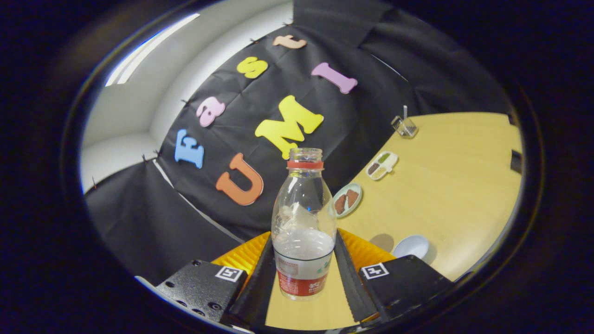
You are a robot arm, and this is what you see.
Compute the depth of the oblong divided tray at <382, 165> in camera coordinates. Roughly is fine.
0.65 meters or so.
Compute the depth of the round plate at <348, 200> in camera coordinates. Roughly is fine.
0.68 meters or so.
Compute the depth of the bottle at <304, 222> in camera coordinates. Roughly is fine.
0.10 meters or so.
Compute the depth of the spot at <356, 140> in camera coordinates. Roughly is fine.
0.85 meters or so.
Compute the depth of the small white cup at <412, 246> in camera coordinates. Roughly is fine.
0.18 meters or so.
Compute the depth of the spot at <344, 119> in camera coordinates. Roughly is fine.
0.82 meters or so.
